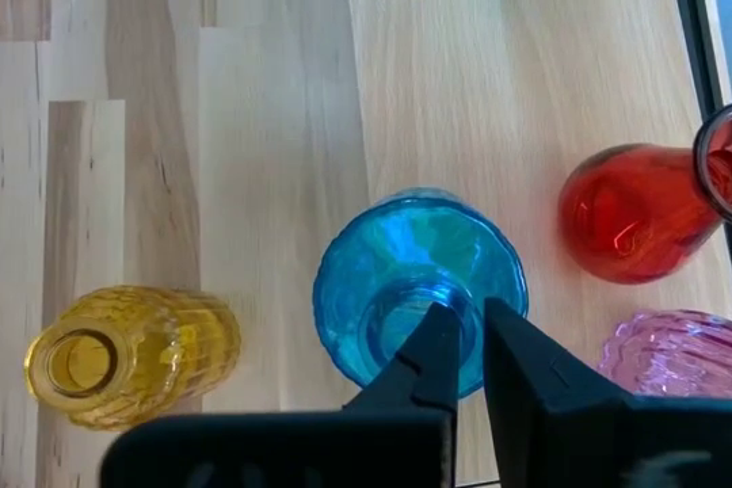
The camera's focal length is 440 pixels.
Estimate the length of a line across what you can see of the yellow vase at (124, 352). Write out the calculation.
Actual size ~ 9.3 cm
Opposite edges: (36, 396), (223, 305)
Size in the image = sqrt((223 - 36)**2 + (396 - 305)**2) = 208 px
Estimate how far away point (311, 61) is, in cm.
28.5
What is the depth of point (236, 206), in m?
0.27
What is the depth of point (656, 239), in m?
0.18
